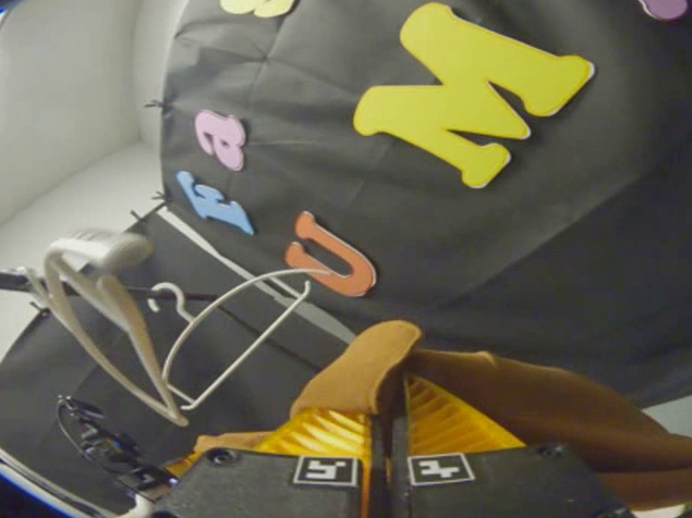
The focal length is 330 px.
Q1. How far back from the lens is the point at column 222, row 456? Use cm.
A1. around 6.8 cm

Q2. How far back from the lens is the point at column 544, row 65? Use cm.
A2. around 29.9 cm

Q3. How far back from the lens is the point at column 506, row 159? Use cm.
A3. around 48.2 cm

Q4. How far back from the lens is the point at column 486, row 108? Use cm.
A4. around 42.4 cm

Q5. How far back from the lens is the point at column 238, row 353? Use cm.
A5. around 115.6 cm

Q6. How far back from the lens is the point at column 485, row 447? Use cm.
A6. around 7.4 cm

